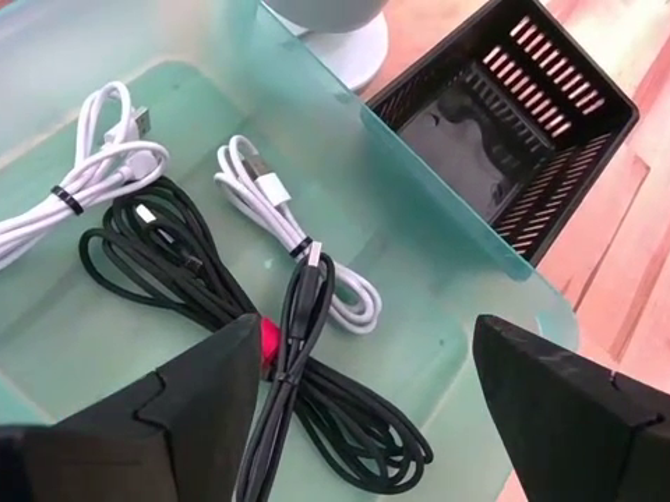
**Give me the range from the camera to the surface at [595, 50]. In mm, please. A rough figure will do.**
365 millimetres

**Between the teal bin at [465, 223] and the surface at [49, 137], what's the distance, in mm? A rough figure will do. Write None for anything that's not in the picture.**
203 millimetres

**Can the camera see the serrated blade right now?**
no

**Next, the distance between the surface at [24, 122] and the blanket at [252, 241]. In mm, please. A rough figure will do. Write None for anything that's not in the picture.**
None

